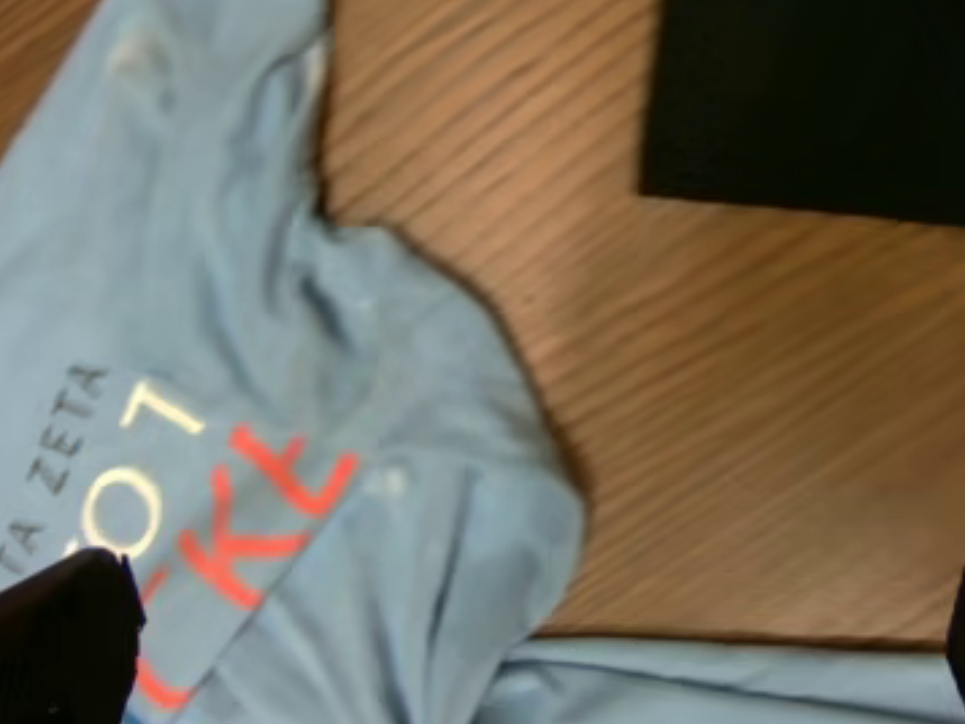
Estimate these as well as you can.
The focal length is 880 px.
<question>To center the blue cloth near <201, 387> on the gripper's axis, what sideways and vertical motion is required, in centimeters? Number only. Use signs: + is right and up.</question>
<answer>(-13.8, -11.4)</answer>
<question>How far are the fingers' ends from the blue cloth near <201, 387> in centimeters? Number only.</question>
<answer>29.0</answer>
